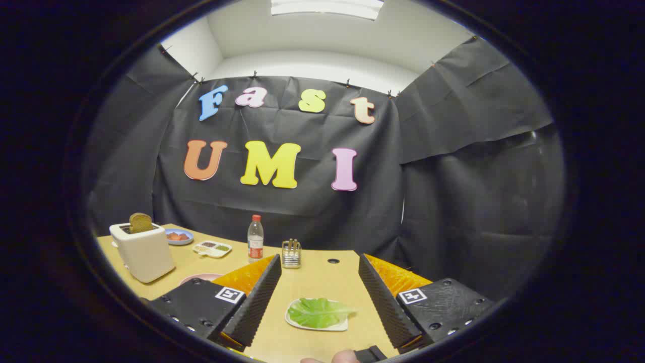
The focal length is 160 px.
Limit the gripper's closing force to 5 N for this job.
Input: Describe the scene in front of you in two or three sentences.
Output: A light wooden table holds several kitchen items, including a toaster, a bottle, a metal rack-like object and a leafy green on a white plate. Black cloth hangs around the table, with colourful letters spelling 'Fast UMI' on it. The two jaws of the gripper reach in from the bottom of the view.
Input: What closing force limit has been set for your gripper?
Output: The gripper's closing force is limited to 5 N.
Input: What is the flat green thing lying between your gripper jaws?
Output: A lettuce-like leaf
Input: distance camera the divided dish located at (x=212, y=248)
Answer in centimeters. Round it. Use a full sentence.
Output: The estimated depth of the divided dish located at (x=212, y=248) from the camera is 54 cm.
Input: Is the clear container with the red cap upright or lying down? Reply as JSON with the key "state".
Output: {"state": "upright"}
